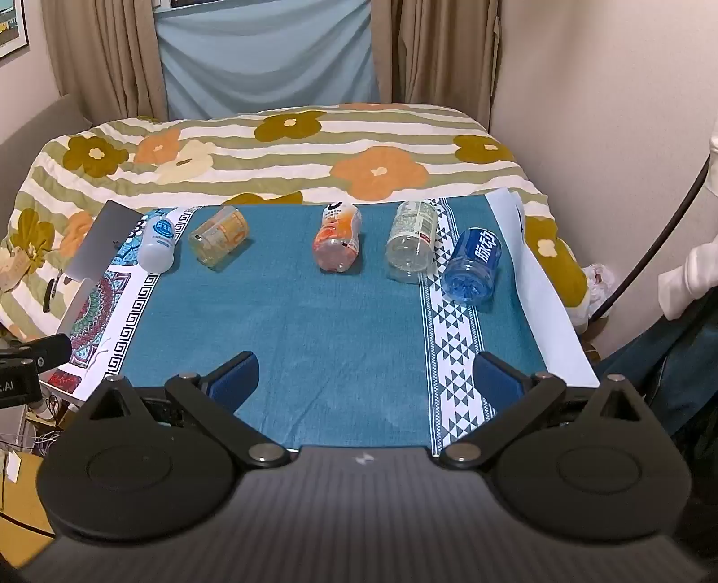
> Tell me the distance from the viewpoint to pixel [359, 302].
426 mm
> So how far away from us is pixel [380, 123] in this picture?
1169 mm
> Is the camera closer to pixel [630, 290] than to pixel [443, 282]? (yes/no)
no
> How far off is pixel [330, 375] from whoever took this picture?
358 mm
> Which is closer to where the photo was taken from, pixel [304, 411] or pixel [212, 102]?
pixel [304, 411]
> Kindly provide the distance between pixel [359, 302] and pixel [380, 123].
960 mm
